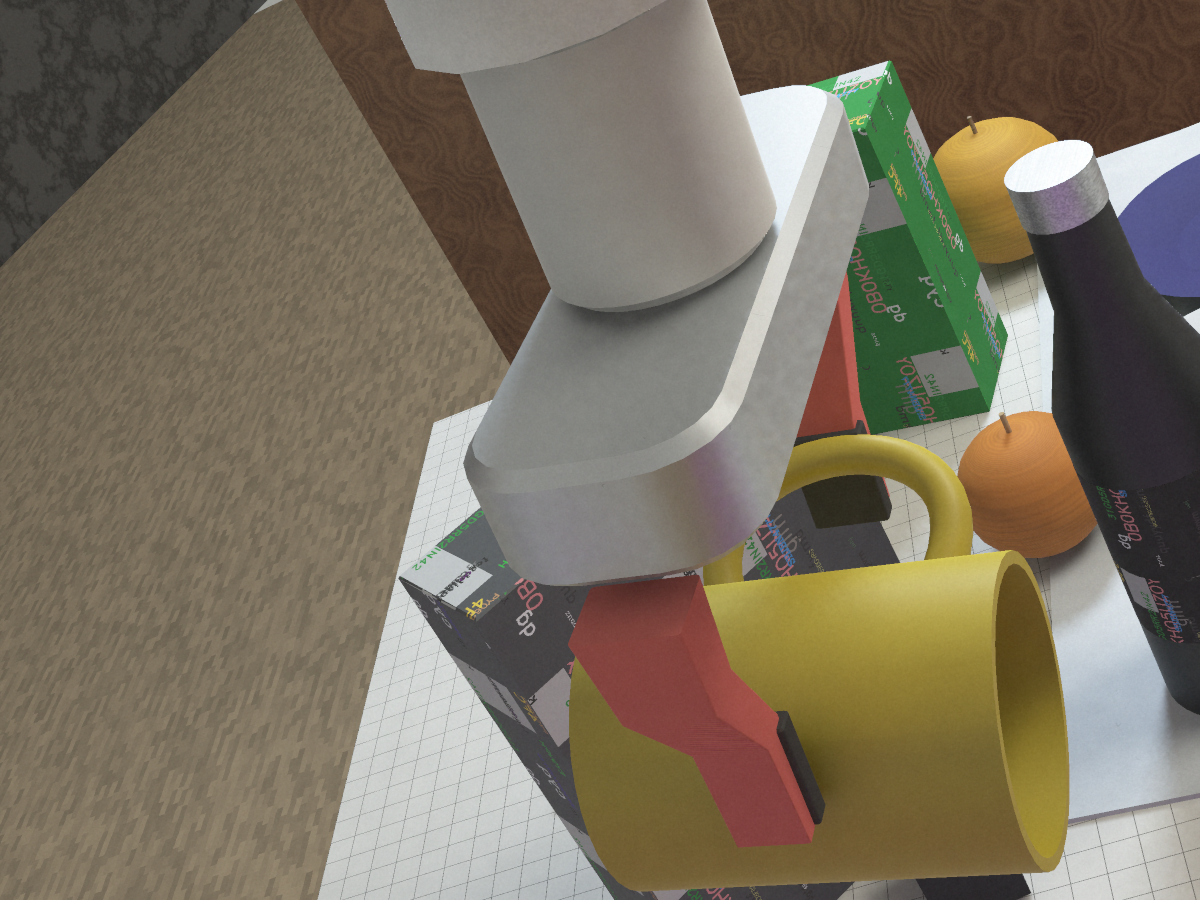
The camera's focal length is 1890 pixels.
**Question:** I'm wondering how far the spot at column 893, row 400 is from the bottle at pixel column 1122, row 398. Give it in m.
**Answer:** 0.322

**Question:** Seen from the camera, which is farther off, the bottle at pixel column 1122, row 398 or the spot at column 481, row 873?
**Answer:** spot at column 481, row 873

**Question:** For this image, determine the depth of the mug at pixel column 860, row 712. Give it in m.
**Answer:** 0.396

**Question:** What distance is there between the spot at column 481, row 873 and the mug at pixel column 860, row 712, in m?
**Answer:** 0.480

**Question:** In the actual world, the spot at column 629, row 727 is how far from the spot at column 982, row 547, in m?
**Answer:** 0.535

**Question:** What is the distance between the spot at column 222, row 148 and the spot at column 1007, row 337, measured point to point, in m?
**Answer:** 3.777

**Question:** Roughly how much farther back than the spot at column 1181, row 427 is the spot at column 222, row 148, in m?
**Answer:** 3.897

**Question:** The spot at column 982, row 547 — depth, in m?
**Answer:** 0.866

